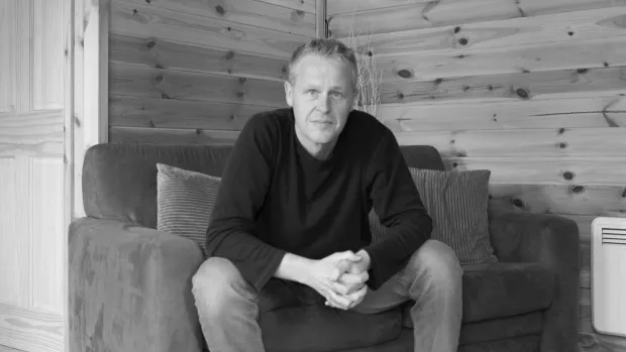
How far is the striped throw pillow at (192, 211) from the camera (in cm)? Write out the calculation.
Edges: (220, 177), (203, 250)
Real size ≈ 24.1 cm
Apparent size = √((220 - 203)² + (250 - 177)²) = 75 px
Focal length ≈ 800 px
Distance = focal length × real size / apparent size = 800 × 24.1 / 75 = 257.1 cm
